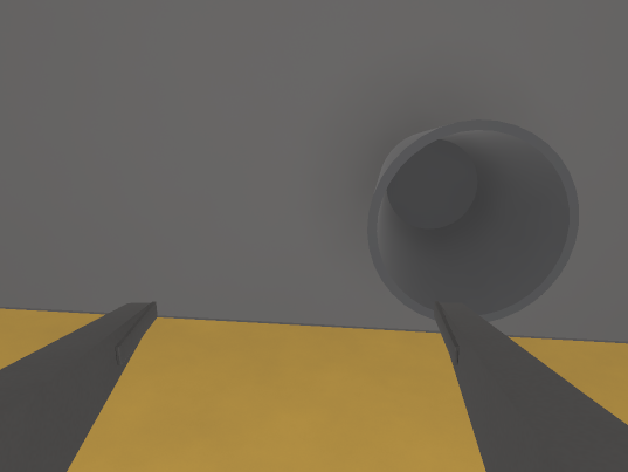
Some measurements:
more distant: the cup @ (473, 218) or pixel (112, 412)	pixel (112, 412)
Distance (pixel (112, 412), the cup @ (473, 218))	23 centimeters
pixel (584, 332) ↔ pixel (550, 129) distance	10 centimeters
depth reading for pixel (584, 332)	26 centimeters
